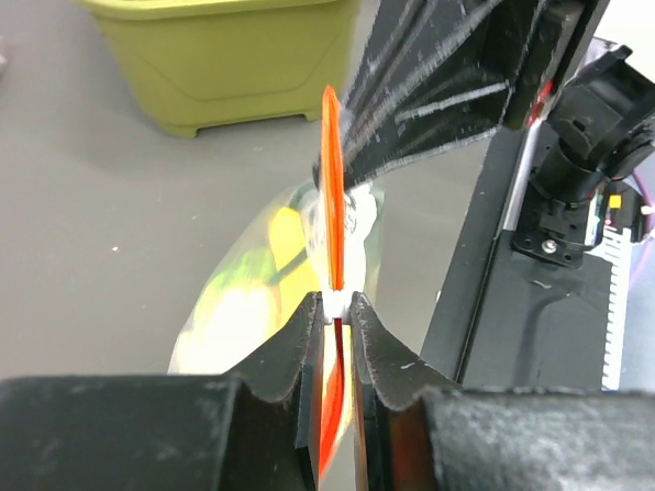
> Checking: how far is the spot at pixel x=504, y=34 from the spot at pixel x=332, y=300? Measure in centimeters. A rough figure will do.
11cm
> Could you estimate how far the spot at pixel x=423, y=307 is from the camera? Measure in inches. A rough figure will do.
16in
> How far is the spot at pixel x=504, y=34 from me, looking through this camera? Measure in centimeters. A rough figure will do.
15cm
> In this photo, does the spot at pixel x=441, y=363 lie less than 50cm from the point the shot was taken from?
Yes
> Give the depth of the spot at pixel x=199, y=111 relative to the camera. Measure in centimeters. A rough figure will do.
44cm
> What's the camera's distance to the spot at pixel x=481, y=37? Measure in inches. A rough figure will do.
6in
